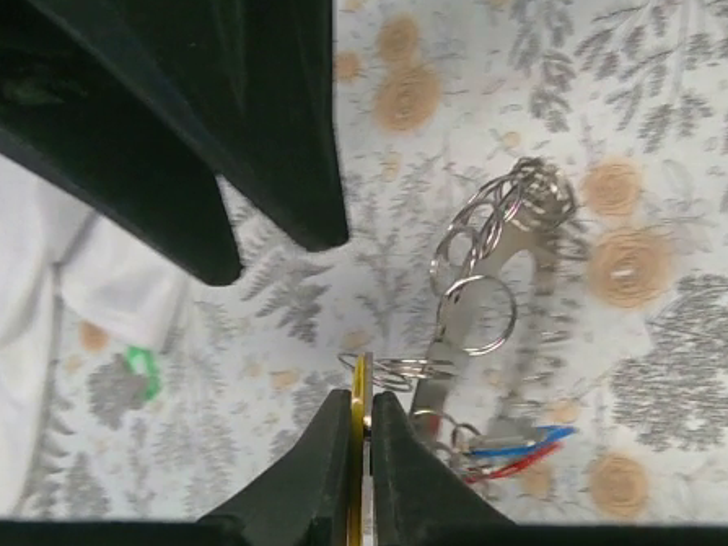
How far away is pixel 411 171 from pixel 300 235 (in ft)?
0.85

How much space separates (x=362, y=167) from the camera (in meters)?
0.41

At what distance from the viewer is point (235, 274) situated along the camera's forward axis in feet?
0.59

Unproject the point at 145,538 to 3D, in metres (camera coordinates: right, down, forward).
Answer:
(-0.012, 0.014, 0.033)

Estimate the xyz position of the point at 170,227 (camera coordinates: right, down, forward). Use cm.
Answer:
(-5.1, -1.2, 16.8)

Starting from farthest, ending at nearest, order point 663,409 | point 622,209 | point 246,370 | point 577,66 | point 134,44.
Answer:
point 246,370, point 577,66, point 622,209, point 663,409, point 134,44

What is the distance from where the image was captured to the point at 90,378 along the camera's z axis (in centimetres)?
51.4

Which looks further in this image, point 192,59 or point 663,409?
point 663,409

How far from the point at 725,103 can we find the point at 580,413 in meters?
0.16

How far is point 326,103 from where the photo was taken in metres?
0.14

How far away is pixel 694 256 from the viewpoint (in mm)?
297

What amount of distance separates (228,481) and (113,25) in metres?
0.36

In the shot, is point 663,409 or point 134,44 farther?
point 663,409

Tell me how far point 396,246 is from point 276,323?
0.327 feet

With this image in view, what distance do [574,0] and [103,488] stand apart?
46.7cm

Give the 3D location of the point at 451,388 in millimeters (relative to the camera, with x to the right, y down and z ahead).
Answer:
(49, 64, 347)

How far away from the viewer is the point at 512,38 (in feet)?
1.21

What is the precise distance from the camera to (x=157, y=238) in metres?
0.17

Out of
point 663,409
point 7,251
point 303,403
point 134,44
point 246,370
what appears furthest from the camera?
point 7,251

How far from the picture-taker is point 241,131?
127 mm

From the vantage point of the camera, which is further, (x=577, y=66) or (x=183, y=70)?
(x=577, y=66)

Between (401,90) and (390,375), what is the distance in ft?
0.58

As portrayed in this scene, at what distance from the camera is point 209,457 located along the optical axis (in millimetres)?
432
